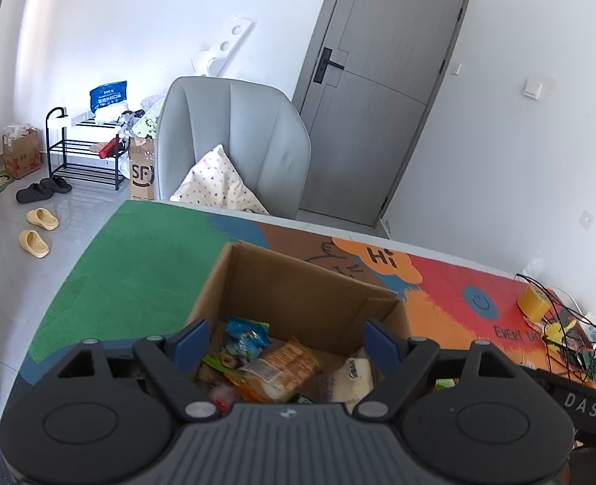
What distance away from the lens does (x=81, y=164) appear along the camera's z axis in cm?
165.9

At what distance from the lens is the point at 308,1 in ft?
4.260

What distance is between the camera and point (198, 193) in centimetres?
71.3

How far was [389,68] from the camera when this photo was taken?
1.568 m

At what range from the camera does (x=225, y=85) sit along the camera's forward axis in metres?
0.754

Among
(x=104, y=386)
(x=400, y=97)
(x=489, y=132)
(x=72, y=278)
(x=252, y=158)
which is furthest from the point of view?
(x=400, y=97)

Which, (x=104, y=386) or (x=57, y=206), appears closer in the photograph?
(x=104, y=386)

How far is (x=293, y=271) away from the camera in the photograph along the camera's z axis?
0.790 feet

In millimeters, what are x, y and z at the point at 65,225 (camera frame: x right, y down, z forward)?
(-1314, -109, 1285)

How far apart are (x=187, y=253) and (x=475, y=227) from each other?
130.8 cm

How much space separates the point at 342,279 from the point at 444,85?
1.928 metres

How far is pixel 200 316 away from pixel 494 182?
1.399 m

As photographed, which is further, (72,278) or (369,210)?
(369,210)

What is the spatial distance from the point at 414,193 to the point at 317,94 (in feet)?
2.892

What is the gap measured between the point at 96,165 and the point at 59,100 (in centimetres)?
63.5

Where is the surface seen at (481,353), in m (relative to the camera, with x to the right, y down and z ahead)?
(0.063, 0.037, 0.081)

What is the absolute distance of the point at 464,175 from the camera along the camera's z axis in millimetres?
1347

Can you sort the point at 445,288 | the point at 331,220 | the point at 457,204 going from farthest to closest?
the point at 331,220 → the point at 457,204 → the point at 445,288

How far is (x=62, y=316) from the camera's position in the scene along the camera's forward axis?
0.730ft

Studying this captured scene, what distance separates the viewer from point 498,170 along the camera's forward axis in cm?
110.1

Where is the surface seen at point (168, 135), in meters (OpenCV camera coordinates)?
(-0.307, -0.257, 0.623)

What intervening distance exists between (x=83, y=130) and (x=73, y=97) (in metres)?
0.293

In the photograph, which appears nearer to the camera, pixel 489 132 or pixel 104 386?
pixel 104 386
